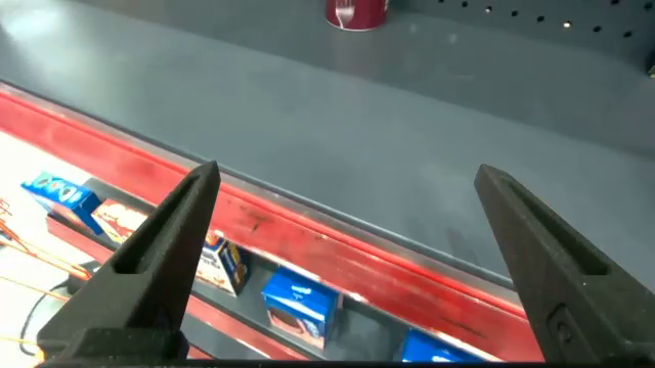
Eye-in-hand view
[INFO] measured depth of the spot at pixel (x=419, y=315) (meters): 0.163
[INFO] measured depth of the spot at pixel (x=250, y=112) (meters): 0.221
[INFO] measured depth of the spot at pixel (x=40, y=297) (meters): 1.015
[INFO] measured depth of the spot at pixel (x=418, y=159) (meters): 0.196
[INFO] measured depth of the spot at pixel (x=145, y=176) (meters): 0.205
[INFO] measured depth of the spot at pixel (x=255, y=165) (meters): 0.193
